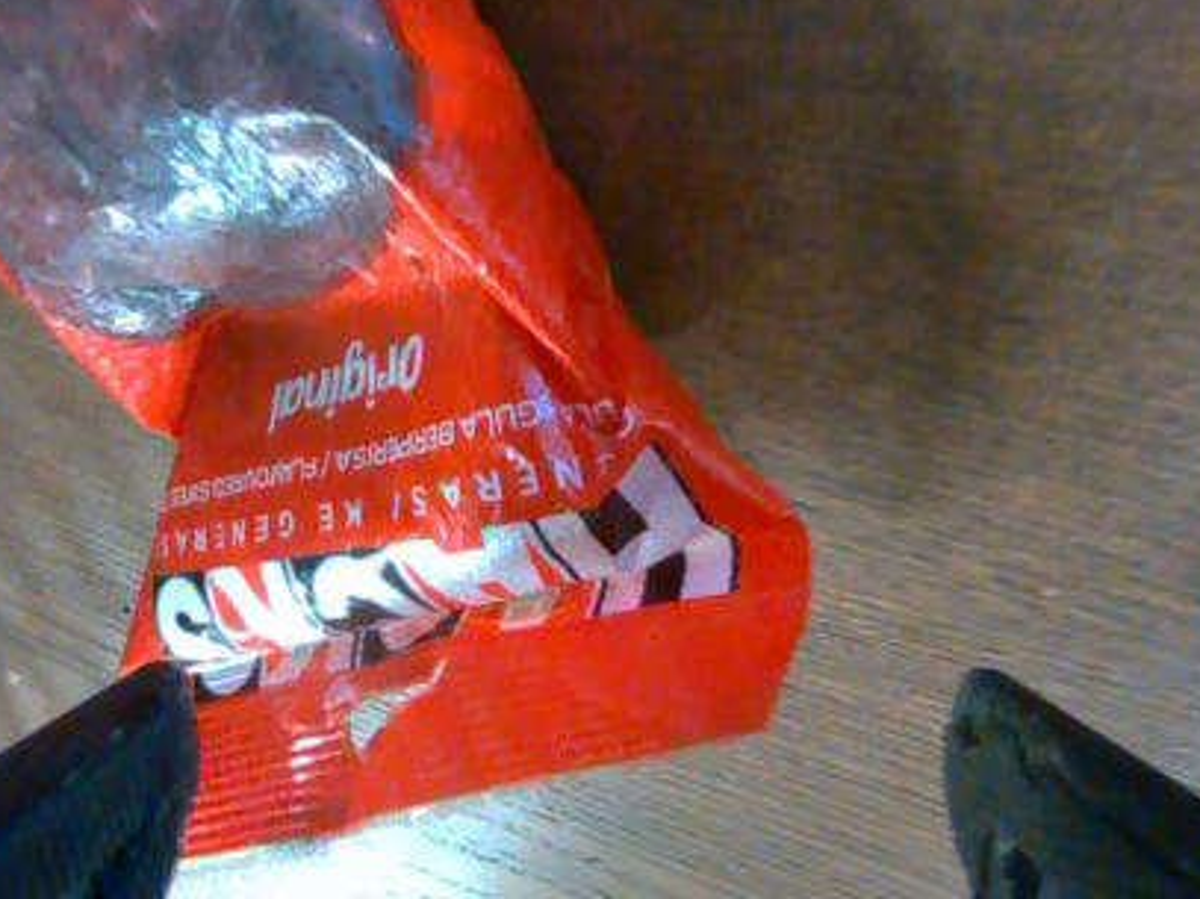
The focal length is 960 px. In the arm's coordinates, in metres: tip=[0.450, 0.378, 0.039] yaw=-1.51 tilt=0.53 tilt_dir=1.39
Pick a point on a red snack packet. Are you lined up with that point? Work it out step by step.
Red snack packet: at (473, 599)
Where the gripper would land: (564, 717)
Error right in the image ~ -0.015 m
Error up in the image ~ 0.006 m
Image right, in the arm's axes = (cos(yaw), sin(yaw)) = (cos(-1.51), sin(-1.51)) = (0.061, -0.998)
Image up, in the arm's axes = (-sin(yaw), cos(yaw)) = (0.998, 0.061)
Move = error right * image right + error up * image up = -0.015 * (0.061, -0.998) + 0.006 * (0.998, 0.061) = (0.005, 0.015) m
Goal = tip + move = (0.450, 0.378) + (0.005, 0.015) = (0.455, 0.393) m
Distance to move = sqrt(0.005**2 + 0.015**2) = 0.016 m
Lined up (within 0.02 m)? 0.016 < 0.02, so yes
